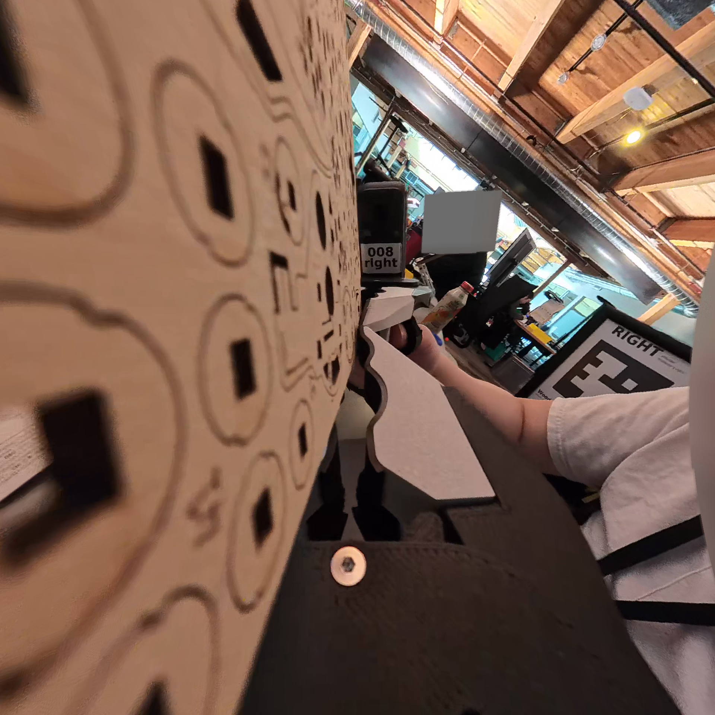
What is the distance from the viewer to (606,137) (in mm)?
4089

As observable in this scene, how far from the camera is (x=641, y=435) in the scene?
0.32 m

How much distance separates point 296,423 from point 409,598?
34 millimetres

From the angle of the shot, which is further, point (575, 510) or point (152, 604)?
point (575, 510)

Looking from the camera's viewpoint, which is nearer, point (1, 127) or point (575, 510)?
point (1, 127)

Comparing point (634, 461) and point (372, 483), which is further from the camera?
point (634, 461)

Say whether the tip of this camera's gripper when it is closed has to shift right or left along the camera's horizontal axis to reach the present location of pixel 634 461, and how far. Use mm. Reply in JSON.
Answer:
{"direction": "right", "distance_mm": 284}

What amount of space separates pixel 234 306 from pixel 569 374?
0.86 metres

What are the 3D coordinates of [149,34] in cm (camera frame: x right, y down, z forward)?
(-1.9, -3.0, 2.7)

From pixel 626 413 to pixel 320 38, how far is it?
0.43 m

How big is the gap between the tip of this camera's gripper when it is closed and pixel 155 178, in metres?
0.12

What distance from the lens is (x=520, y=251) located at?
1699 millimetres

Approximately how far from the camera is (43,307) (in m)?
0.03

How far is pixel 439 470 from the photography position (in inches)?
2.76

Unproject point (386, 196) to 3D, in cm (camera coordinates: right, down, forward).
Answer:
(2.5, -13.9, 25.8)

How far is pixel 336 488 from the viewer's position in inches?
9.09

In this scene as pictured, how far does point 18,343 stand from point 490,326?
474.6 centimetres

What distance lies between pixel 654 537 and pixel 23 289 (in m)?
0.39

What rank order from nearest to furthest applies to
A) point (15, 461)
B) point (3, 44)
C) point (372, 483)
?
point (3, 44)
point (372, 483)
point (15, 461)

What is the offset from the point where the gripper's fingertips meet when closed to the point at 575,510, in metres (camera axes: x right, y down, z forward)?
(0.422, 0.310, 0.426)

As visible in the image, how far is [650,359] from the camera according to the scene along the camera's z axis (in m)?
0.61

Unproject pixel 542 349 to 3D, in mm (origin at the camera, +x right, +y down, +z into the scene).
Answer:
(2628, -108, 4255)

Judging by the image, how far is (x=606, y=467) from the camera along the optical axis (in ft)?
1.11

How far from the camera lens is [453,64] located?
4459 mm

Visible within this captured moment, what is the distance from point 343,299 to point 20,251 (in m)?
0.08

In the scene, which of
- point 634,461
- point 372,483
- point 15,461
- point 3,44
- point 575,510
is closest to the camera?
point 3,44

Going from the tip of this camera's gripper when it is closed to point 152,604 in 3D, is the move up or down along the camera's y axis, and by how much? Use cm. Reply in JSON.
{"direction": "down", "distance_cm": 4.0}
